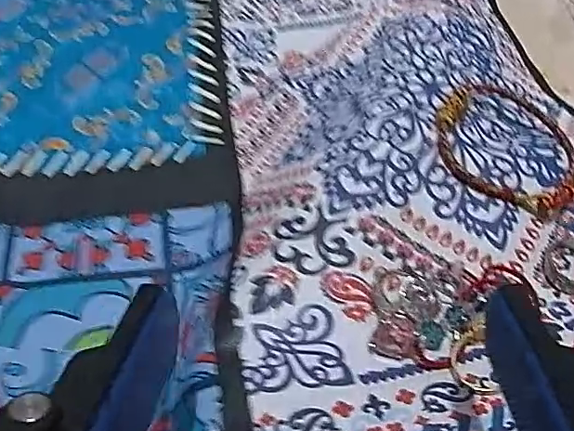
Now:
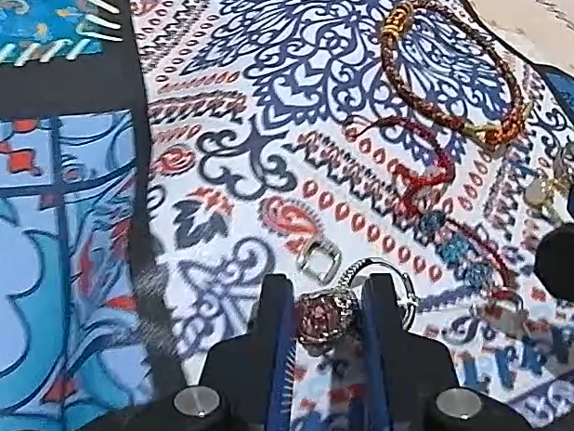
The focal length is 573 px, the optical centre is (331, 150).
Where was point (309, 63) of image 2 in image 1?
[371, 154]
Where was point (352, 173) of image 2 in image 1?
[405, 249]
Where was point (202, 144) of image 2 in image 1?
[278, 230]
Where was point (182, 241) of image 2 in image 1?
[256, 309]
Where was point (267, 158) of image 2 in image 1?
[330, 239]
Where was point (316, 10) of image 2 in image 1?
[380, 105]
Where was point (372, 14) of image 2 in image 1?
[433, 102]
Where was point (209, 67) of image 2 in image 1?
[292, 162]
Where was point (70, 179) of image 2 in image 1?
[177, 263]
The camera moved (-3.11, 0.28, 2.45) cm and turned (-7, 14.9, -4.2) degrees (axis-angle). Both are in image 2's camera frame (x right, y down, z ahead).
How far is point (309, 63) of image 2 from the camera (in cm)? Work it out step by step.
In image 1: (371, 154)
Lens distortion: small
With the camera's turn undone = (371, 154) rotated by (7, -14.9, 4.2) degrees = (223, 80)
Disparity in x = 223 - 309 = -86 px
Pixels from centre = 223 - 331 = -108 px
Depth = (focal length × move right - pixels from centre × move ahead) / disparity = (573 × (-3.11) - (-108) × 2.45) / (-86) = (-1782.03 - (-264.6)) / (-86) = -1517.43 / (-86) = 17.6 cm
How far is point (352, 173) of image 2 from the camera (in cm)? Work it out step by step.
In image 1: (405, 249)
Lens distortion: small
With the camera's turn undone = (405, 249) rotated by (7, -14.9, 4.2) degrees = (250, 177)
Disparity in x = 250 - 352 = -102 px
Pixels from centre = 250 - 331 = -81 px
Depth = (focal length × move right - pixels from centre × move ahead) / disparity = (573 × (-3.11) - (-81) × 2.45) / (-102) = (-1782.03 - (-198.45)) / (-102) = -1583.58 / (-102) = 15.5 cm
